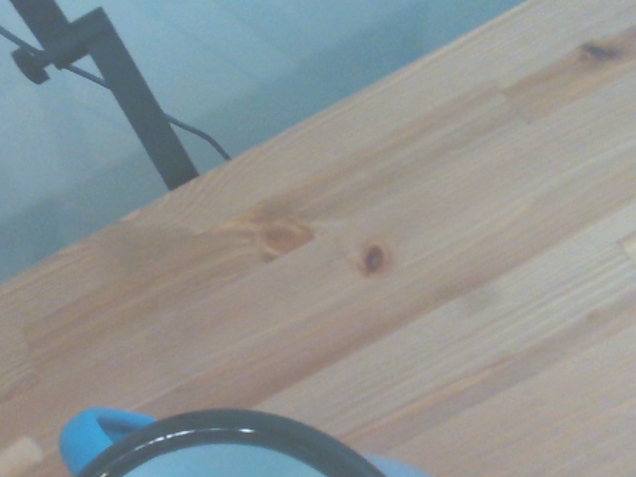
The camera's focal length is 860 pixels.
Input: Tell me how far it is between point column 13, row 142 and point column 19, row 368. Measure in cm. Just the number.
Output: 40.3
Input: What is the direct line distance between point column 464, row 264 and point column 530, row 295 in cm? Just the number.
Output: 4.1
Input: Depth of point column 514, row 358 from the viewer in cm? Just the number.
Output: 47.8
Input: What's the distance to point column 563, row 123 from the camera position in cm? Just the number.
Output: 54.1
Input: Say the depth of point column 13, row 142. Measure in cm. Just the number.
Output: 88.2
Input: camera to point column 350, row 129 distance pls
Measure in cm. Just the number.
Output: 57.5
Input: How far away from the viewer does point column 530, row 295 sit in cm? Just the number.
Output: 49.3
